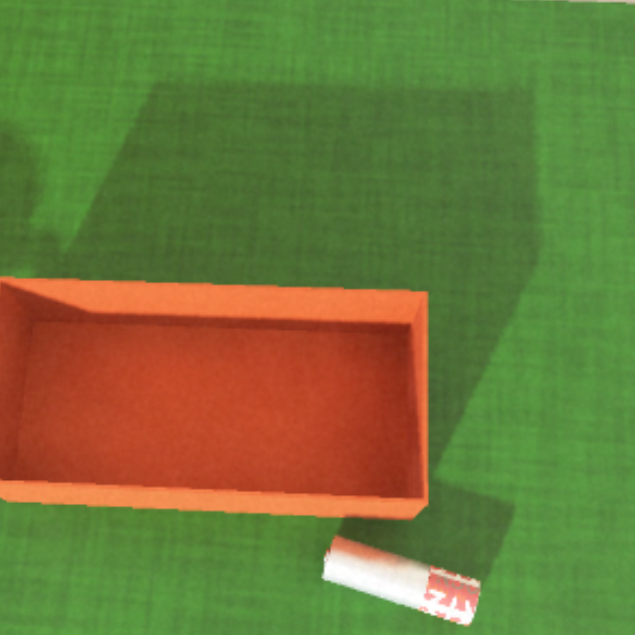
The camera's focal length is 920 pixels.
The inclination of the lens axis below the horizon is 71°.
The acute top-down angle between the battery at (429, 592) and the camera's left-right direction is 17°.
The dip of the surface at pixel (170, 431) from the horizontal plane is 0°.
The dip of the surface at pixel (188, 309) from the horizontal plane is 90°.
